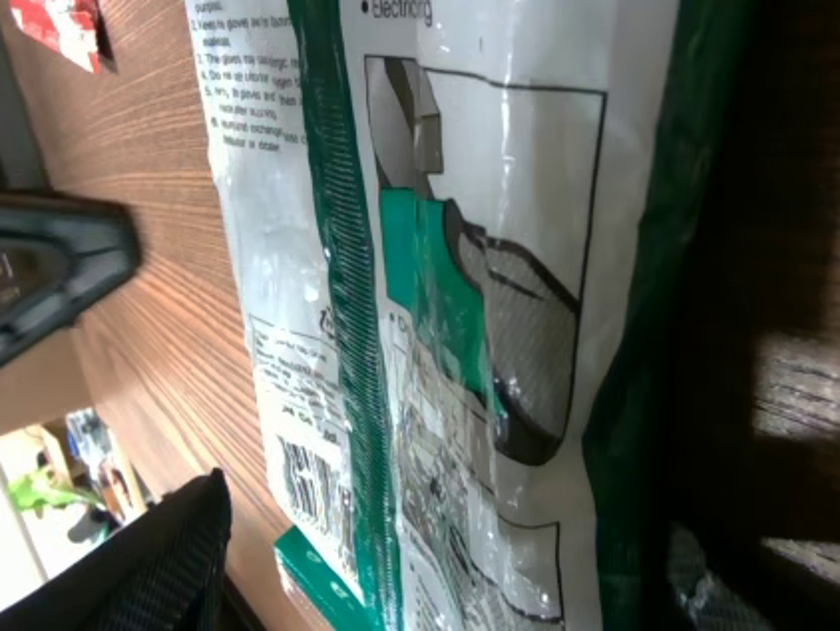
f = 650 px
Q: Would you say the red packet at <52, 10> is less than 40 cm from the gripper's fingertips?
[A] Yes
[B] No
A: [A] Yes
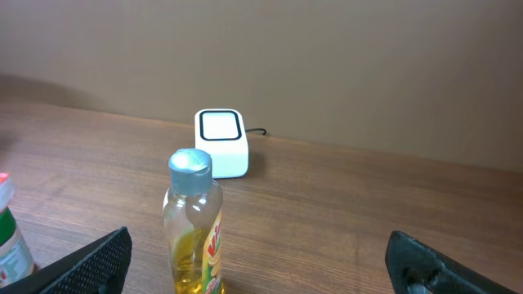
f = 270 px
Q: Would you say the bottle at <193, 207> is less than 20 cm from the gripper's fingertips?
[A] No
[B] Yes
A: [B] Yes
